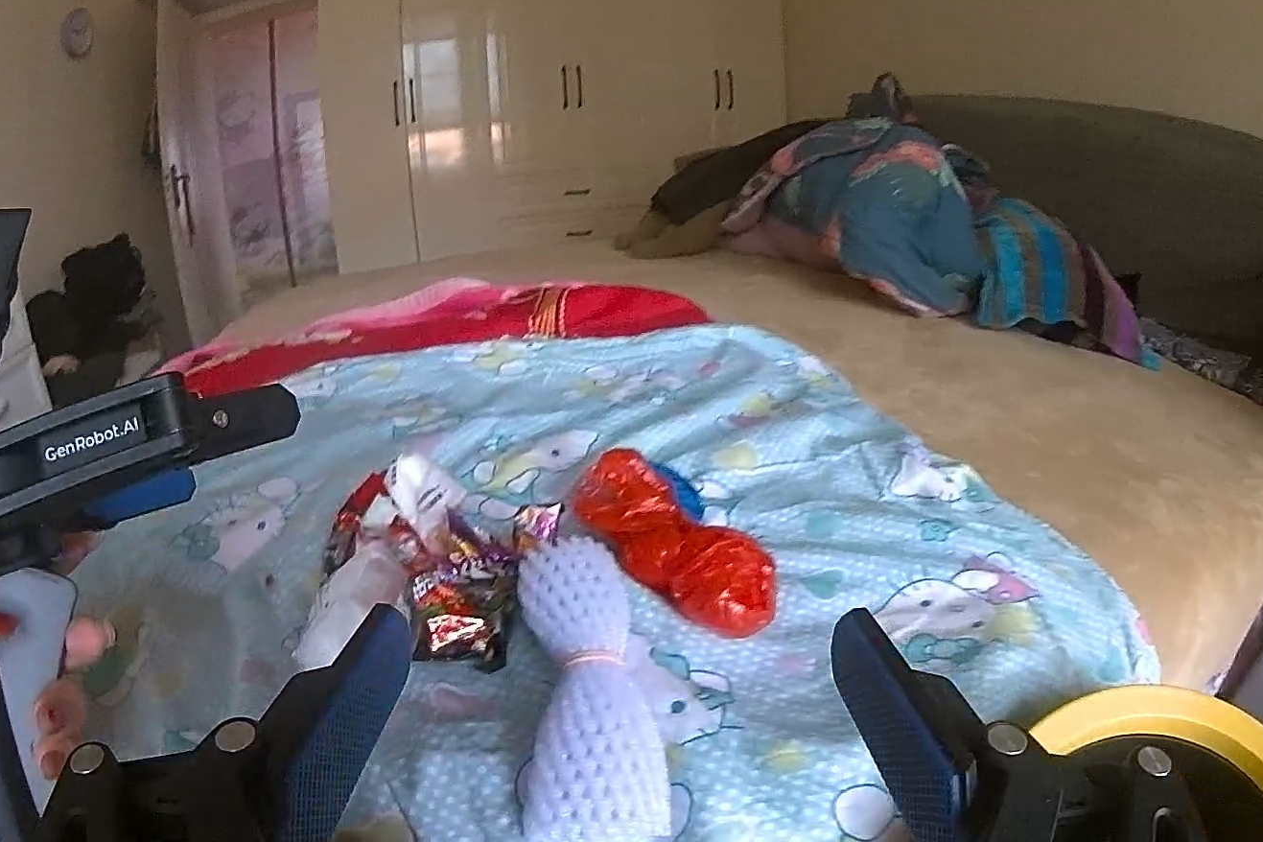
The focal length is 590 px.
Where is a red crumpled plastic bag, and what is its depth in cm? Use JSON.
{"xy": [685, 545], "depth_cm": 31.4}
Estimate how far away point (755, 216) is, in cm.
153.1
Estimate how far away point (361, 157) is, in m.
2.290
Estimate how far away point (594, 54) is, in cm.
236.9
